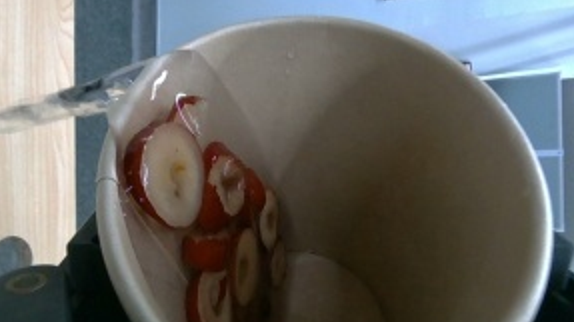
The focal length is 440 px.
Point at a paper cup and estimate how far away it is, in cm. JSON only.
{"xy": [339, 219], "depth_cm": 14.3}
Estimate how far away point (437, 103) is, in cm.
9.2
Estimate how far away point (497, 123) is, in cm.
8.1
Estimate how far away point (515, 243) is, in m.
0.073
